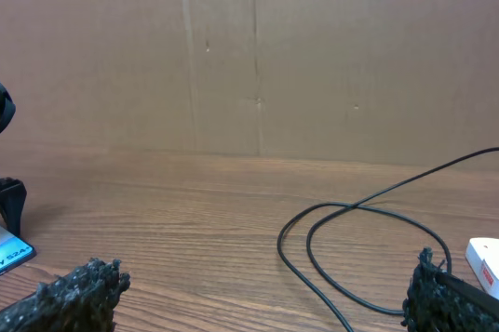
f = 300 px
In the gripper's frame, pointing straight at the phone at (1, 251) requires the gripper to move down.
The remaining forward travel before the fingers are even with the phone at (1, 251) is 22.8 centimeters.
